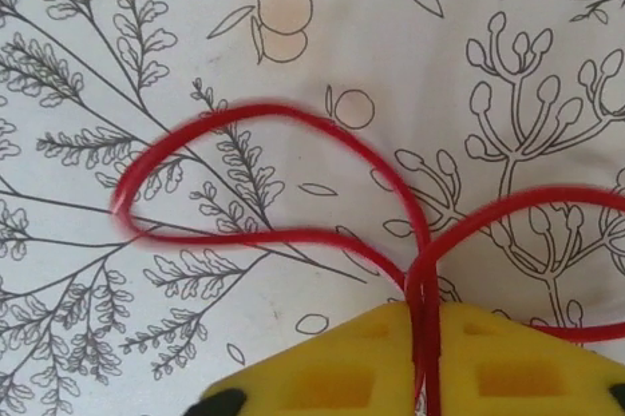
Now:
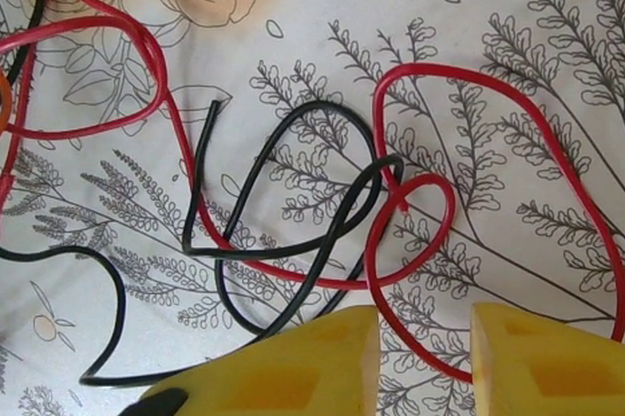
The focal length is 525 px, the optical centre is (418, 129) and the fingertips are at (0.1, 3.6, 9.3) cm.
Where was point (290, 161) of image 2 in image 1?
out of view
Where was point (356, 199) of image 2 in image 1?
out of view
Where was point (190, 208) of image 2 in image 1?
out of view
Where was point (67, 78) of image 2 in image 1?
out of view
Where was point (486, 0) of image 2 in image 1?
out of view
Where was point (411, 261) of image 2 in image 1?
out of view
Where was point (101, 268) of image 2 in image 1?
out of view
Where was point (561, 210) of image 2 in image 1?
[76, 134]
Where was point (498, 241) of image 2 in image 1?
[32, 185]
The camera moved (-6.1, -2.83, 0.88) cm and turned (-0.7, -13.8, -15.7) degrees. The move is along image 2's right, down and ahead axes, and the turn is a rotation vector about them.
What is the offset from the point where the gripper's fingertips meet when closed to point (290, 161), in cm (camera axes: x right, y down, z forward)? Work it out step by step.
In image 1: out of view, so can't triangulate
Estimated depth ≈ 11.1 cm
Right of the camera = (x - centre x) * depth / focal length = (290 - 418) * 11.1 / 525 = -2.7 cm
Down from the camera = (y - centre y) * depth / focal length = (161 - 129) * 11.1 / 525 = 0.7 cm
Offset = (right, down, depth) - fingertips = (-2.7, 0.7, 11.1) - (0.1, 3.6, 9.3) = (-2.8, -2.9, 1.8) cm
Between the fingers? no
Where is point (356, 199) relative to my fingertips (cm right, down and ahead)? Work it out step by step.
In image 1: out of view, so can't triangulate
Estimated depth ≈ 10.7 cm
Right of the camera = (x - centre x) * depth / focal length = (356 - 418) * 10.7 / 525 = -1.3 cm
Down from the camera = (y - centre y) * depth / focal length = (199 - 129) * 10.7 / 525 = 1.4 cm
Offset = (right, down, depth) - fingertips = (-1.3, 1.4, 10.7) - (0.1, 3.6, 9.3) = (-1.4, -2.2, 1.4) cm
Between the fingers? no
